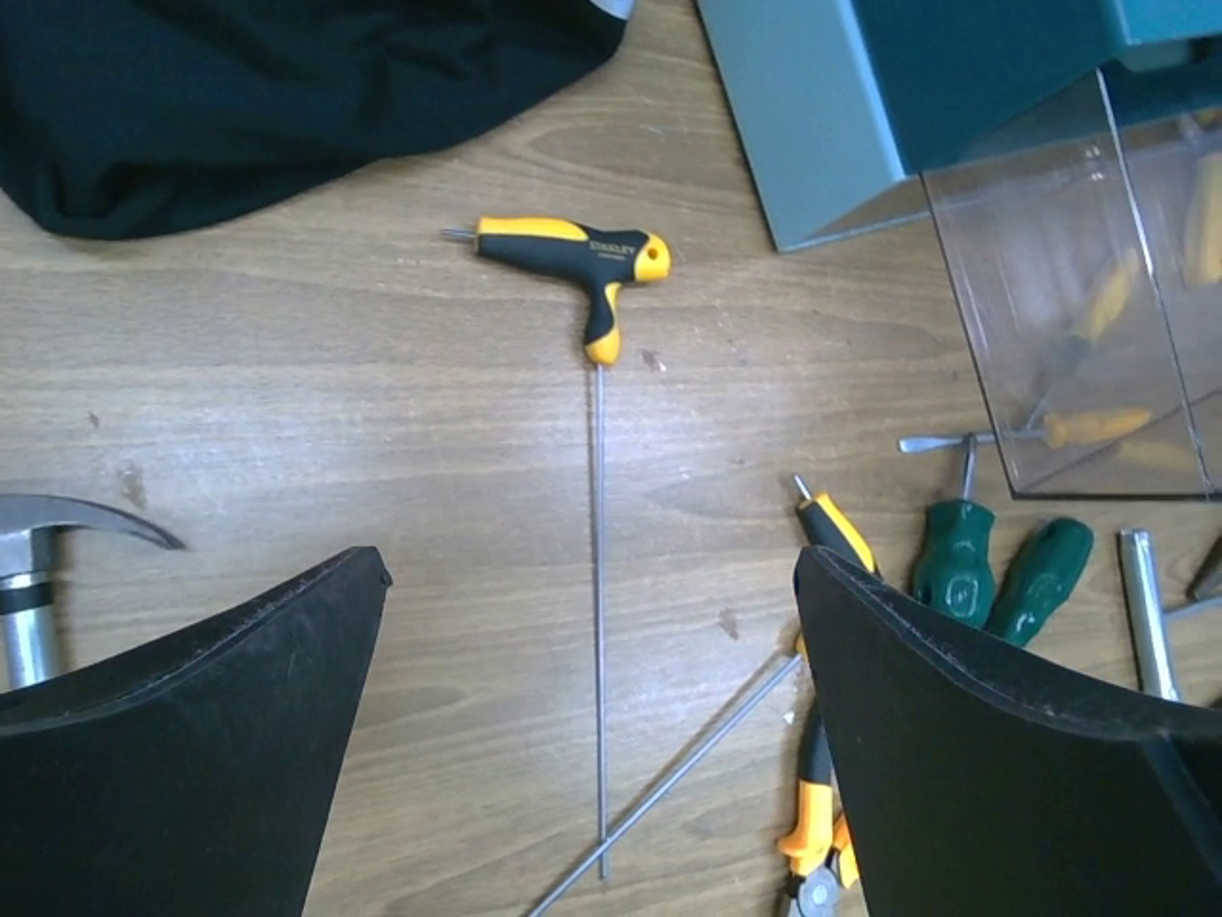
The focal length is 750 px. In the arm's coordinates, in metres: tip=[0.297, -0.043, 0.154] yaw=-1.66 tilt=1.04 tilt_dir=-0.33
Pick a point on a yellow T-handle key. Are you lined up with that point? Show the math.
Yellow T-handle key: pixel (577, 258)
Going straight down, the gripper lands at: (461, 561)
Gap right in the image ≈ 0.040 m
Gap up in the image ≈ 0.115 m
Image right, in the arm's axes = (cos(yaw), sin(yaw)) = (cos(-1.66), sin(-1.66)) = (-0.089, -0.996)
Image up, in the arm's axes = (-sin(yaw), cos(yaw)) = (0.996, -0.089)
Move = gap right × image right + gap up × image up = 0.040 × (-0.089, -0.996) + 0.115 × (0.996, -0.089) = (0.111, -0.050) m
Goal = tip + move = (0.297, -0.043) + (0.111, -0.050) = (0.408, -0.093) m
Length of the move = √(0.111² + (-0.050)²) = 0.122 m
Lined up (within 0.02 m)? 0.122 ≥ 0.02, so no
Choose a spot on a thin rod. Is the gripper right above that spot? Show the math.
Thin rod: pixel (678, 774)
Going straight down, the gripper lands at: (461, 561)
Gap right in the image ≈ 0.088 m
Gap up in the image ≈ -0.086 m
Image right, in the arm's axes = (cos(yaw), sin(yaw)) = (cos(-1.66), sin(-1.66)) = (-0.089, -0.996)
Image up, in the arm's axes = (-sin(yaw), cos(yaw)) = (0.996, -0.089)
Move = gap right × image right + gap up × image up = 0.088 × (-0.089, -0.996) + (-0.086) × (0.996, -0.089) = (-0.093, -0.080) m
Goal = tip + move = (0.297, -0.043) + (-0.093, -0.080) = (0.204, -0.123) m
Length of the move = √((-0.093)² + (-0.080)²) = 0.123 m
Lined up (within 0.02 m)? 0.123 ≥ 0.02, so no
